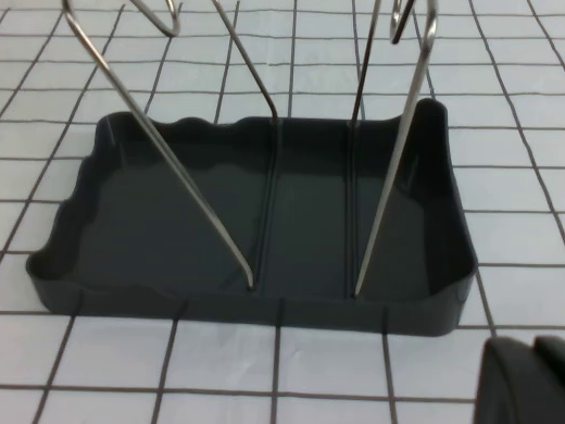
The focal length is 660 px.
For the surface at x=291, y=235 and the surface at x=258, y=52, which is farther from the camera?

the surface at x=258, y=52

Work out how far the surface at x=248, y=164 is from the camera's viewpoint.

40.4 cm

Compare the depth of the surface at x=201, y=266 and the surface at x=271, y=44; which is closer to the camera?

the surface at x=201, y=266

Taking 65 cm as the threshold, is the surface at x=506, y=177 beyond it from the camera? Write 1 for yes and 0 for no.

0

